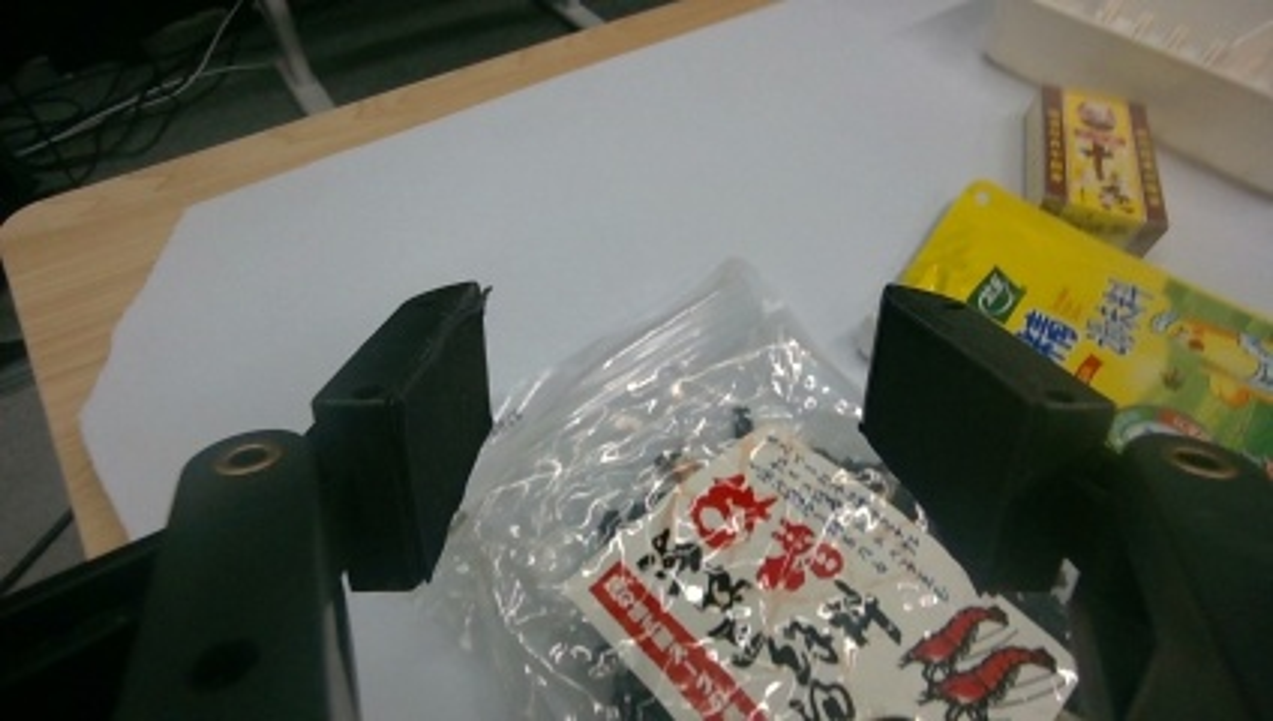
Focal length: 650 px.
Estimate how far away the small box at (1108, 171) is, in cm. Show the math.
Actual size ~ 6.5 cm
Edges: (1028, 171), (1157, 171)
Size in pixels = 1157 - 1028 = 129 px
Distance from the camera = focal length * actual size / size in pixels = 650 * 6.5 / 129 = 32.8 cm
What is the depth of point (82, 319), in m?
0.294
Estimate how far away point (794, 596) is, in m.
0.195
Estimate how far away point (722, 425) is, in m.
0.261
